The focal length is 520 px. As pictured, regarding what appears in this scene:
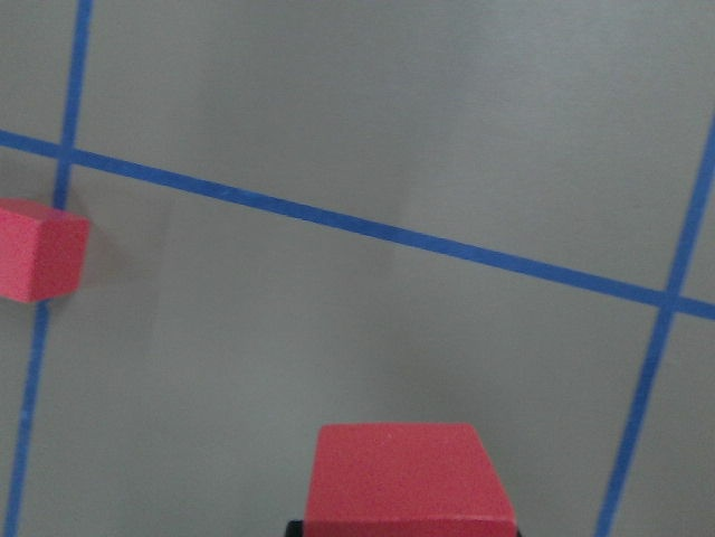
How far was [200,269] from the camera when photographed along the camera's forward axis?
1.120ft

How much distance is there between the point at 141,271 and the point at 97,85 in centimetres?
12.4

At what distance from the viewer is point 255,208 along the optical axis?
1.097 ft

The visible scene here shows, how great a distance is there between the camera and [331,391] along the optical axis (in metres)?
0.343

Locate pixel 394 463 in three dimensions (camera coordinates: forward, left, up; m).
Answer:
(0.143, -0.010, -0.055)

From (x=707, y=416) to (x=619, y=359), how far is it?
6.7cm

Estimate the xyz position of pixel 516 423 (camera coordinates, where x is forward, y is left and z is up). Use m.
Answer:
(0.335, -0.103, -0.102)

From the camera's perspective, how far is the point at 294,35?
32.1 centimetres

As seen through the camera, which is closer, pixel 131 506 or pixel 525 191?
pixel 525 191

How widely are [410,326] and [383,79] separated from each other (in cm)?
15.6

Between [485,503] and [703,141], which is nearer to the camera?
[485,503]

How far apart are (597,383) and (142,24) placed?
1.210ft

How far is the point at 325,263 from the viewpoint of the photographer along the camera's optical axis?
33.4 centimetres

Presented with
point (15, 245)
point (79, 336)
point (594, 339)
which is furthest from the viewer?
point (79, 336)

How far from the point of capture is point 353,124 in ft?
1.061

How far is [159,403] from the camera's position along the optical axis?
0.354 metres

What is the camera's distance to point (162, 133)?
33.4cm

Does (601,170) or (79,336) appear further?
(79,336)

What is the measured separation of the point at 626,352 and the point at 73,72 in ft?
1.305

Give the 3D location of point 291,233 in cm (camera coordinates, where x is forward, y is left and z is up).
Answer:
(33.4, 4.3, 2.2)

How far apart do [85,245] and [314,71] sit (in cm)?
19.1

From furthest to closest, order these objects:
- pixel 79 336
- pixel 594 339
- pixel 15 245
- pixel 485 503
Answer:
1. pixel 79 336
2. pixel 594 339
3. pixel 15 245
4. pixel 485 503

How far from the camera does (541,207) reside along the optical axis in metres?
0.319
